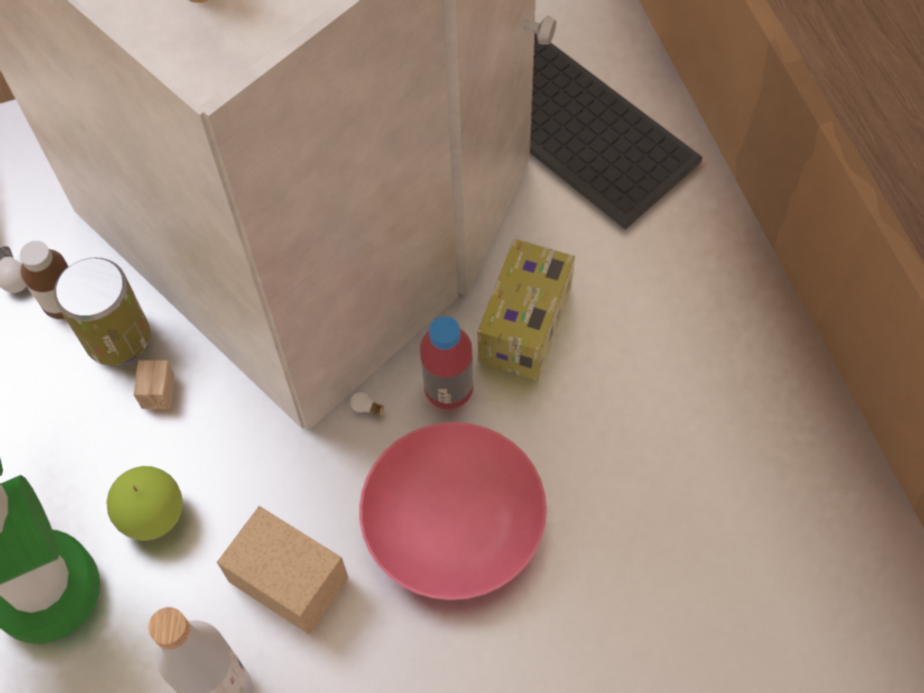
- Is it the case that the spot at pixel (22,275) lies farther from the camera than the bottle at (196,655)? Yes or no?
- Yes
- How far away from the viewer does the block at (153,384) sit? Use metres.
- Roughly 1.35 m
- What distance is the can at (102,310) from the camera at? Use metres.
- Roughly 1.31 m
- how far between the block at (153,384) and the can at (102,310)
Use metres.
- Roughly 0.10 m
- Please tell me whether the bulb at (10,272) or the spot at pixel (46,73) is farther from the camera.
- The bulb at (10,272)
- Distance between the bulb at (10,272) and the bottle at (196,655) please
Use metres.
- Roughly 0.55 m
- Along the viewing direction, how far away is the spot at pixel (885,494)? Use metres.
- Roughly 1.31 m
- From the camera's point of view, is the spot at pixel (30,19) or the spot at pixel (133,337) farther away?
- The spot at pixel (133,337)
